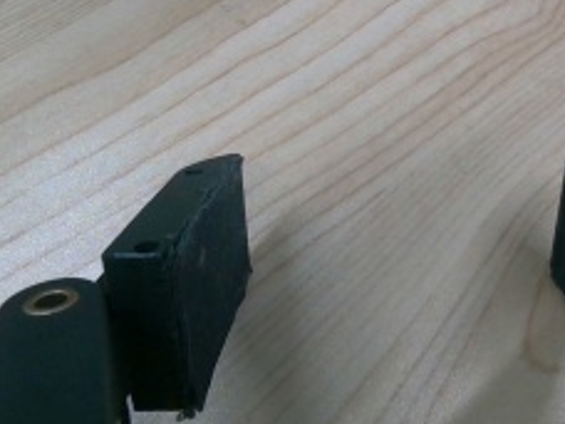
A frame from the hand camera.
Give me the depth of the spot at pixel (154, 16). Close to 14.3 centimetres.
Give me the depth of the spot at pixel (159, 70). Close to 13.5 centimetres.
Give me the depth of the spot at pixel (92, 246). Close to 11.7 centimetres.
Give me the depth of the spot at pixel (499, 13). Close to 13.1 centimetres.
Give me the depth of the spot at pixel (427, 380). Close to 9.5 centimetres.
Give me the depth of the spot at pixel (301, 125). Close to 12.4 centimetres.
